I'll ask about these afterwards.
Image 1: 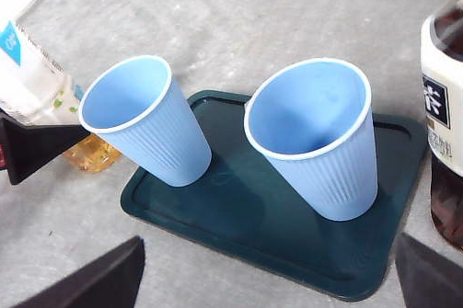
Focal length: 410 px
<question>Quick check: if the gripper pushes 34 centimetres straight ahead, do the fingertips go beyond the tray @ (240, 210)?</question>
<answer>yes</answer>
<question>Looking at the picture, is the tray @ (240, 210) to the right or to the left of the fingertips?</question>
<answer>left</answer>
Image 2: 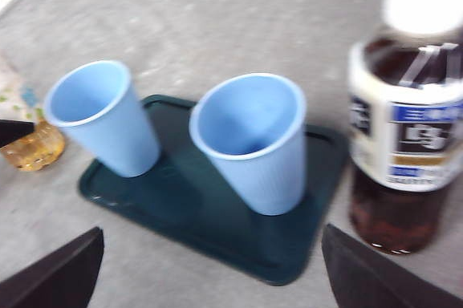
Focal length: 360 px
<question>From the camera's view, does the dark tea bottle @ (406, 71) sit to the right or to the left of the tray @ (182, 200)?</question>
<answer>right</answer>
